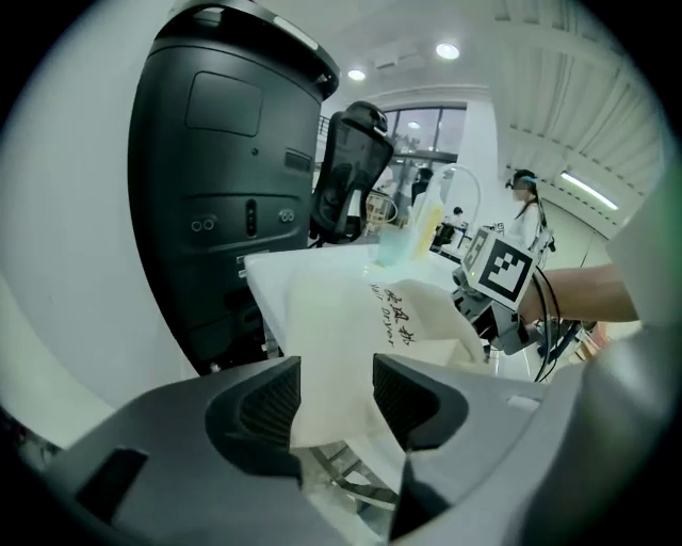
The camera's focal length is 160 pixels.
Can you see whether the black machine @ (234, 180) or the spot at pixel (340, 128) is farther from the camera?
spot at pixel (340, 128)
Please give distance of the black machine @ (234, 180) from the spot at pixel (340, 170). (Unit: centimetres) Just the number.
67.2
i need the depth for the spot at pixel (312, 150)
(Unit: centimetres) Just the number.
42.6
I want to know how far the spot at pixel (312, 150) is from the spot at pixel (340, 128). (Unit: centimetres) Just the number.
37.8
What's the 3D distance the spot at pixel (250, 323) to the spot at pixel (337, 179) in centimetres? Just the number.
82.7
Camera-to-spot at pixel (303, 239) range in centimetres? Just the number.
54.6
